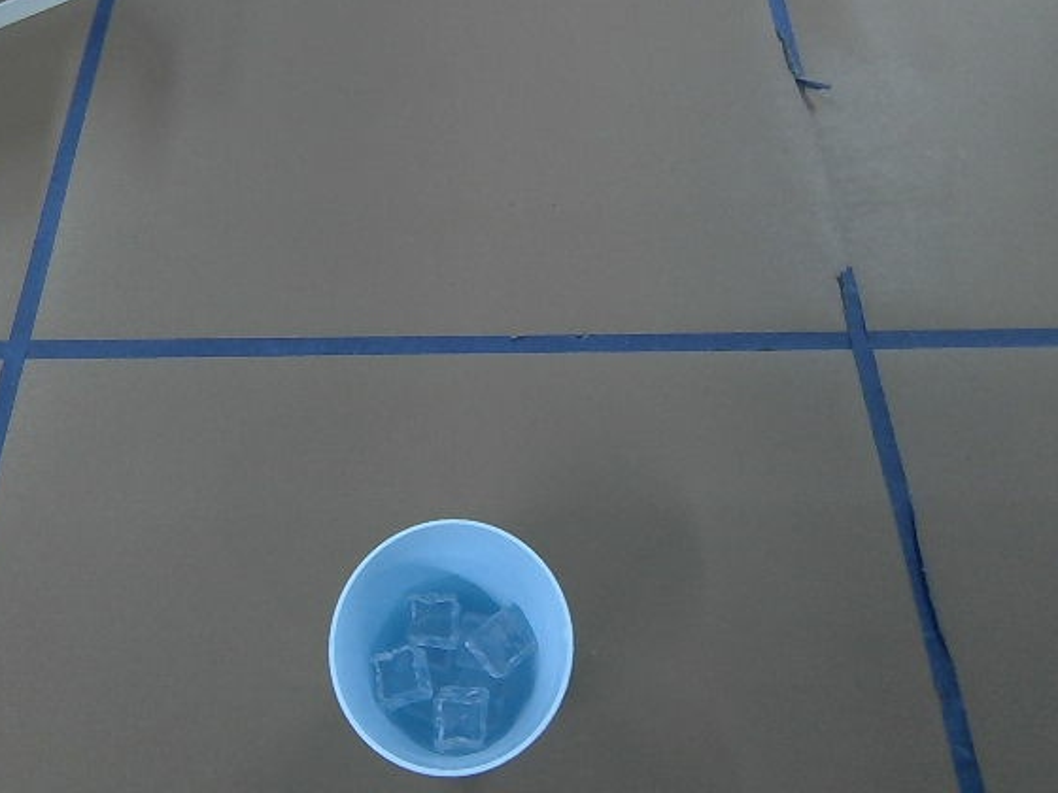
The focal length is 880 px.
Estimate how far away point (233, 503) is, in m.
0.382
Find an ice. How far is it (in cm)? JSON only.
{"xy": [499, 642], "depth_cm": 32.7}
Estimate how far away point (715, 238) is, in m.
0.449
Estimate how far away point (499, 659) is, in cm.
32.6
